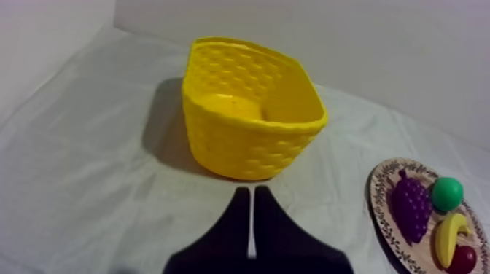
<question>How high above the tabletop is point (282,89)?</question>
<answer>5.9 cm</answer>
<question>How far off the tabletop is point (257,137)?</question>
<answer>9.3 cm</answer>
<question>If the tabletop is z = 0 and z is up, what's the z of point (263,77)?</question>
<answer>5.7 cm</answer>
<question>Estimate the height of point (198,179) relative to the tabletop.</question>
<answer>0.0 cm</answer>
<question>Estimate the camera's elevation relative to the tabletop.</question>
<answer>28.1 cm</answer>
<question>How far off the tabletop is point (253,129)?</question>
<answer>10.3 cm</answer>
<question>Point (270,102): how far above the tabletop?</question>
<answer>2.3 cm</answer>
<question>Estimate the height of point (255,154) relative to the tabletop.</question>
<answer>6.4 cm</answer>
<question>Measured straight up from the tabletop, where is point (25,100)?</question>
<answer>0.0 cm</answer>
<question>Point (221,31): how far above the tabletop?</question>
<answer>6.1 cm</answer>
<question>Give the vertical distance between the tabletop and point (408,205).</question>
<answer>3.8 cm</answer>
